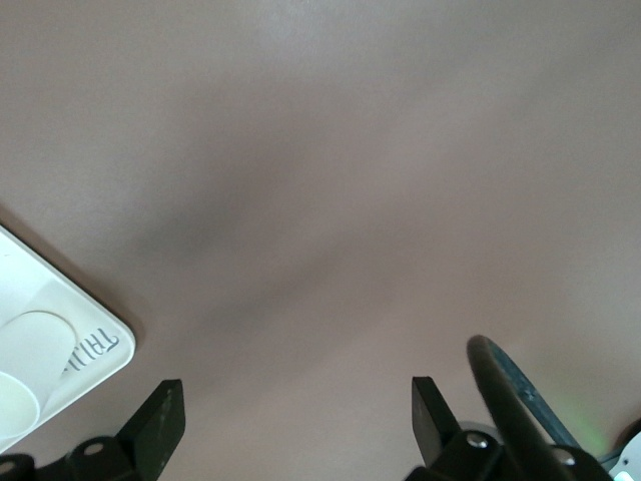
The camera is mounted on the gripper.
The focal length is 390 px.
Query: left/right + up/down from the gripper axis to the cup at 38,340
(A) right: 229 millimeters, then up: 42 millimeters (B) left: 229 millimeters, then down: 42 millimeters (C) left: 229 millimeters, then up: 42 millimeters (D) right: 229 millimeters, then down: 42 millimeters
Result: B
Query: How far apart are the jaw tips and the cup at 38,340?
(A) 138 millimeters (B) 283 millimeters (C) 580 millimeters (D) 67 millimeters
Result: B
